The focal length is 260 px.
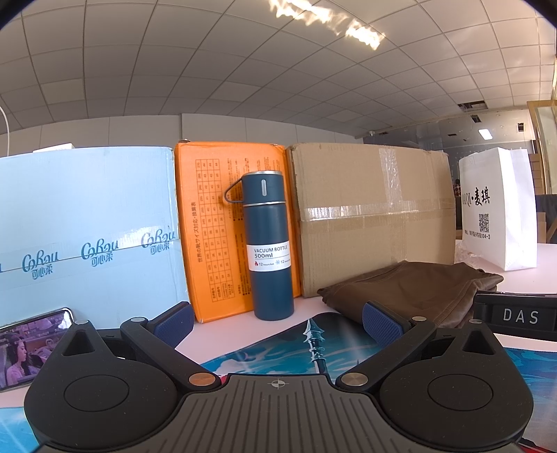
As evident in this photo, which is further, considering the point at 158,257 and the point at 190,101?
the point at 190,101

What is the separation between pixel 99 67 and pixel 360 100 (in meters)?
3.823

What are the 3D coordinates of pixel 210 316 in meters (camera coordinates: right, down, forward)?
(-0.109, 0.121, 0.393)

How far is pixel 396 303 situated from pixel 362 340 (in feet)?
0.222

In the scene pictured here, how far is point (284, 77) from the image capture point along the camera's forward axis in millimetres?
2935

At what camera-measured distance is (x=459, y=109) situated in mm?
3612

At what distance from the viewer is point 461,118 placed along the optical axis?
4009mm

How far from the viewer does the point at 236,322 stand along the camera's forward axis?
38.7 centimetres

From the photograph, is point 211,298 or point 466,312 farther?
point 211,298

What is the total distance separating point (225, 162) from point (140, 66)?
9.257 feet

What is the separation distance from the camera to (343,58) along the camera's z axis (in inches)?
96.60

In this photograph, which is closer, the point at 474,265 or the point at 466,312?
the point at 466,312

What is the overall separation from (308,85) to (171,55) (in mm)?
1964

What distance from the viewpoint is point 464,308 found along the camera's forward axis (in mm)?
241

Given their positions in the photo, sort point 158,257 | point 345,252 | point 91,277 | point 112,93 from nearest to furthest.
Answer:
point 91,277
point 158,257
point 345,252
point 112,93

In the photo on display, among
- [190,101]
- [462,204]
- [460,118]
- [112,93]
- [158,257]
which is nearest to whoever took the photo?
[158,257]

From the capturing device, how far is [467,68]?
2.180 m

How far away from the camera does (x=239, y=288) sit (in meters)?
0.421

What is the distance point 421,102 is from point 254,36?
3.201m

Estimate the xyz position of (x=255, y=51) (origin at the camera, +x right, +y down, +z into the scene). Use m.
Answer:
(-0.258, -2.047, 2.272)

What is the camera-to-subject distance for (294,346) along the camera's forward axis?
0.296 metres

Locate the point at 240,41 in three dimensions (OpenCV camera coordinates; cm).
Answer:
(-39.7, -200.4, 203.6)

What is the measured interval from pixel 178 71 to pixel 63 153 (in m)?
2.992
